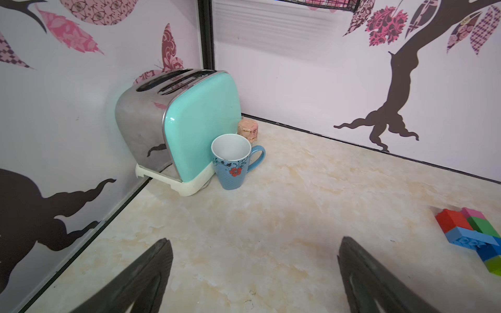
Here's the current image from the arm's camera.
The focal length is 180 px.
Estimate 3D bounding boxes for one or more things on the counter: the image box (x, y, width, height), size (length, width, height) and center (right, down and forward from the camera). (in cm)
- blue floral mug: [211, 134, 55, 56], [11.3, 8.1, 10.5], [-2.6, 1.8, 40.1] cm

